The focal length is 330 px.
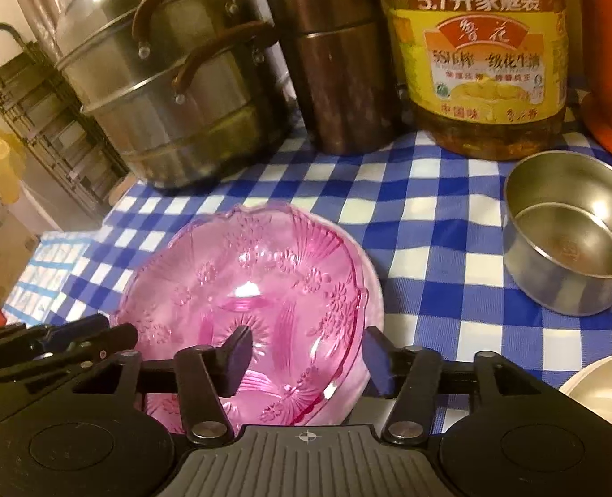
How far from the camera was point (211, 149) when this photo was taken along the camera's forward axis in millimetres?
353

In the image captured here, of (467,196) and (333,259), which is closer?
(333,259)

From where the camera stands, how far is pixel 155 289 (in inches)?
9.55

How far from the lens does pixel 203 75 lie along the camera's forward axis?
288mm

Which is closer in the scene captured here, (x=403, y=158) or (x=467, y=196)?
(x=467, y=196)

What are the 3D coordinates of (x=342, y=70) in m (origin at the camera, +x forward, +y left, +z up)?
(0.290, -0.036, 0.172)

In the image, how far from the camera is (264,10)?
288 millimetres

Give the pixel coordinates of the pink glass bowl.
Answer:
(255, 300)

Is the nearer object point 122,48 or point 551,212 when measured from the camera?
point 551,212

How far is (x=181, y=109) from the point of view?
306mm

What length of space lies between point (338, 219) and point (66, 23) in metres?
0.386

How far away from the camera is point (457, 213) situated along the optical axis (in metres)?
0.242

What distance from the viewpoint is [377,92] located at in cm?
30.9

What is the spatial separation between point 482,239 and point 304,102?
0.234 meters

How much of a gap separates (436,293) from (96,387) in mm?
196

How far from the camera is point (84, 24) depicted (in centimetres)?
24.1

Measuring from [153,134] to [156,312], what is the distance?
20.4 centimetres

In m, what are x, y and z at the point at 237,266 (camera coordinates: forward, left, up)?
(0.252, 0.052, -0.014)
